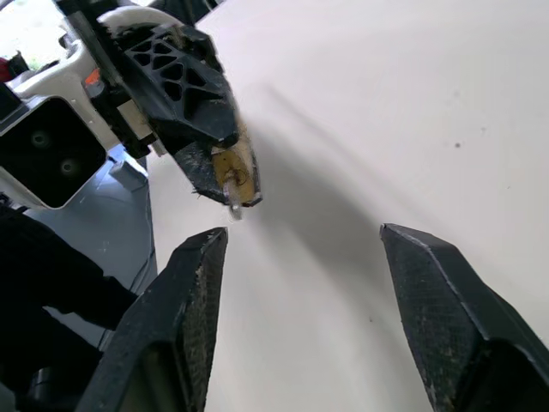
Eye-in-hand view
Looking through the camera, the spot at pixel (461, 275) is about 2.6 inches away.
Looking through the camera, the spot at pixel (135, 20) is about 6.0 inches away.
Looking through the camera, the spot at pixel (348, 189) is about 8.8 inches away.
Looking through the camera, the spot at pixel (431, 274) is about 2.8 inches away.
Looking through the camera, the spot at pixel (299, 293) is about 7.4 inches away.
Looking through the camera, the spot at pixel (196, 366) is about 2.6 inches away.
